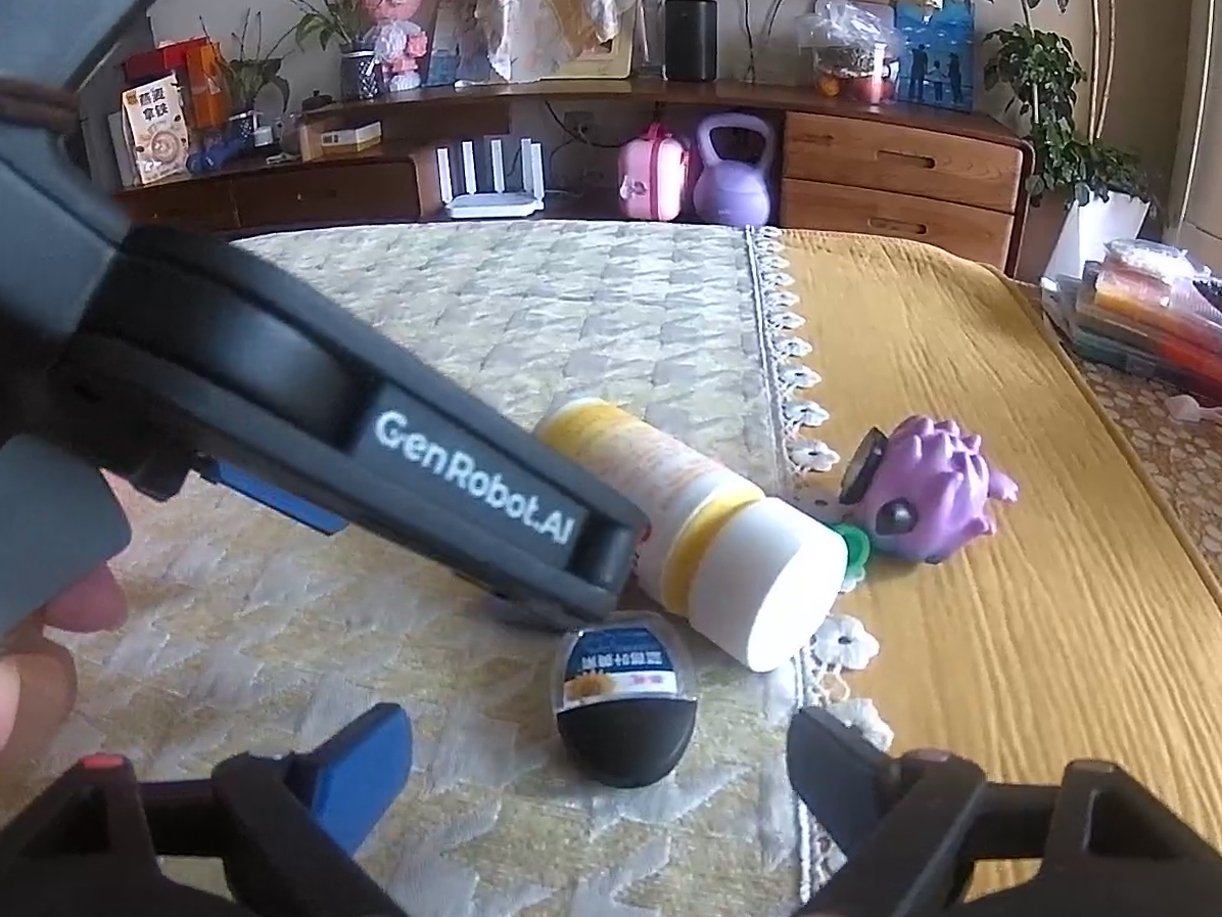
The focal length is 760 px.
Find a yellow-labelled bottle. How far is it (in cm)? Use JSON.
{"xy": [730, 558], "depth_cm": 20.0}
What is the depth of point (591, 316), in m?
0.423
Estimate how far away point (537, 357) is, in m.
0.385
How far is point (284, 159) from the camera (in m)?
1.679
